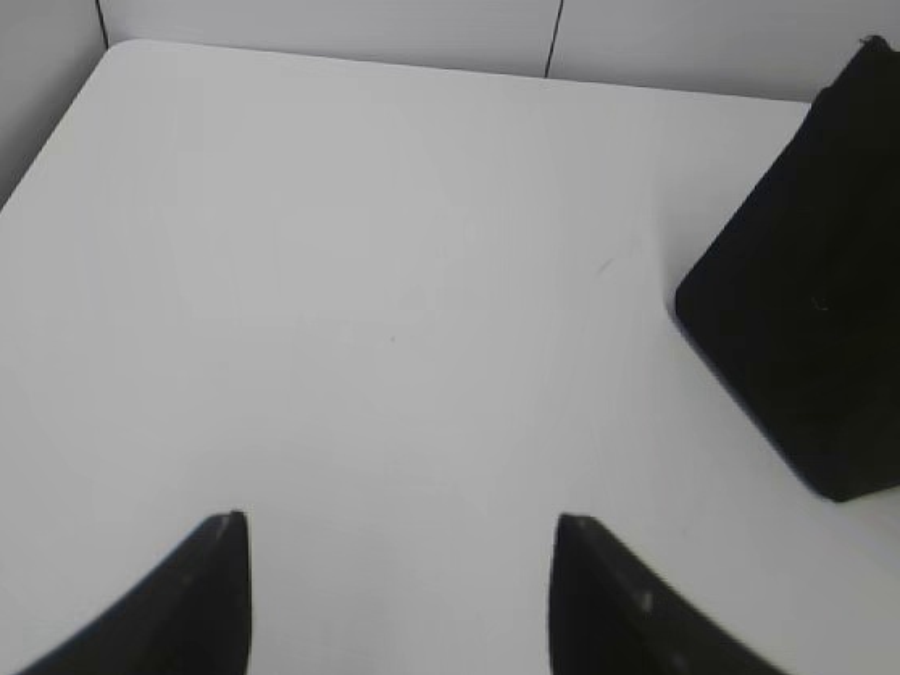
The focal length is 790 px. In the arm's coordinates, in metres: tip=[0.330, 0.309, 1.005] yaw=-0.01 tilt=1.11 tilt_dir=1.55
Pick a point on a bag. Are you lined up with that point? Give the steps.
Bag: pixel (812, 309)
Spot straight below the gripper: below the picture
Offset right in the picture ~ 0.213 m
Offset up in the picture ~ 0.231 m
Picture right, in the arm's axes = (cos(yaw), sin(yaw)) = (cos(-0.01), sin(-0.01)) = (1.000, -0.010)
Picture up, in the arm's axes = (-sin(yaw), cos(yaw)) = (0.010, 1.000)
Move = offset right * picture right + offset up * picture up = 0.213 * (1.000, -0.010) + 0.231 * (0.010, 1.000) = (0.215, 0.229) m
New position = tip + move = (0.330, 0.309) + (0.215, 0.229) = (0.545, 0.538) m
Distance to move = sqrt(0.215**2 + 0.229**2) = 0.314 m
Lined up (within 0.02 m)? 0.314 >= 0.02, so no
